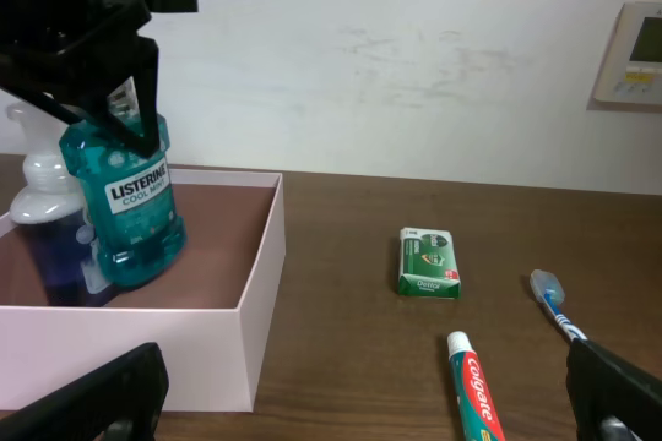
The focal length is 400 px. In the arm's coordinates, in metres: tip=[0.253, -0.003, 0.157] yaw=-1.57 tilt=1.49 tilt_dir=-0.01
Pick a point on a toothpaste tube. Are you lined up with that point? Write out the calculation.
Toothpaste tube: at (476, 406)
Going straight down, the gripper lands: below the image
Error right in the image ≈ 0.087 m
Error up in the image ≈ 0.100 m
Image right, in the arm's axes = (cos(yaw), sin(yaw)) = (cos(-1.57), sin(-1.57)) = (0.001, -1.000)
Image up, in the arm's axes = (-sin(yaw), cos(yaw)) = (1.000, 0.001)
Move = error right * image right + error up * image up = 0.087 * (0.001, -1.000) + 0.100 * (1.000, 0.001) = (0.100, -0.087) m
Target = tip + move = (0.253, -0.003) + (0.100, -0.087) = (0.353, -0.090) m
Length of the move = sqrt(0.100^2 + (-0.087)^2) = 0.133 m
Lined up (within 0.02 m)? 0.133 >= 0.02, so no
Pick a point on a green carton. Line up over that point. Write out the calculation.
Green carton: at (427, 265)
Going straight down, the gripper lands: below the image
Error right in the image ≈ 0.075 m
Error up in the image ≈ 0.244 m
Image right, in the arm's axes = (cos(yaw), sin(yaw)) = (cos(-1.57), sin(-1.57)) = (0.001, -1.000)
Image up, in the arm's axes = (-sin(yaw), cos(yaw)) = (1.000, 0.001)
Move = error right * image right + error up * image up = 0.075 * (0.001, -1.000) + 0.244 * (1.000, 0.001) = (0.244, -0.075) m
Target = tip + move = (0.253, -0.003) + (0.244, -0.075) = (0.497, -0.078) m
Length of the move = sqrt(0.244^2 + (-0.075)^2) = 0.255 m
Lined up before the move (within 0.02 m)? 0.255 >= 0.02, so no
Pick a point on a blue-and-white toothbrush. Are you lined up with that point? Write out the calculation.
Blue-and-white toothbrush: at (547, 288)
Going straight down, the gripper lands: below the image
Error right in the image ≈ 0.192 m
Error up in the image ≈ 0.235 m
Image right, in the arm's axes = (cos(yaw), sin(yaw)) = (cos(-1.57), sin(-1.57)) = (0.001, -1.000)
Image up, in the arm's axes = (-sin(yaw), cos(yaw)) = (1.000, 0.001)
Move = error right * image right + error up * image up = 0.192 * (0.001, -1.000) + 0.235 * (1.000, 0.001) = (0.235, -0.192) m
Target = tip + move = (0.253, -0.003) + (0.235, -0.192) = (0.488, -0.195) m
Length of the move = sqrt(0.235^2 + (-0.192)^2) = 0.303 m
Lined up (within 0.02 m)? 0.303 >= 0.02, so no
